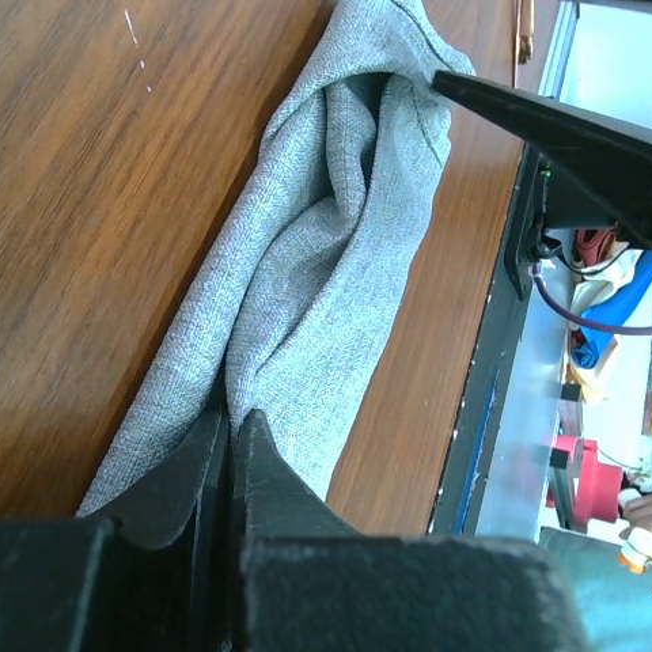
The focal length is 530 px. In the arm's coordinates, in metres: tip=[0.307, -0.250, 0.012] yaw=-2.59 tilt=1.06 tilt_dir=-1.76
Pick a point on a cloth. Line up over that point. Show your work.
Cloth: at (296, 291)
Going straight down, the gripper lands at: (212, 411)
Error right in the image ≈ 0.014 m
Error up in the image ≈ 0.035 m
Image right, in the arm's axes = (cos(yaw), sin(yaw)) = (cos(-2.59), sin(-2.59)) = (-0.852, -0.524)
Image up, in the arm's axes = (-sin(yaw), cos(yaw)) = (0.524, -0.852)
Move = error right × image right + error up × image up = 0.014 × (-0.852, -0.524) + 0.035 × (0.524, -0.852) = (0.006, -0.037) m
Target = tip + move = (0.307, -0.250) + (0.006, -0.037) = (0.313, -0.287) m
Distance to move = √(0.006² + (-0.037)²) = 0.037 m
Lined up before the move (within 0.02 m)? 0.037 ≥ 0.02, so no
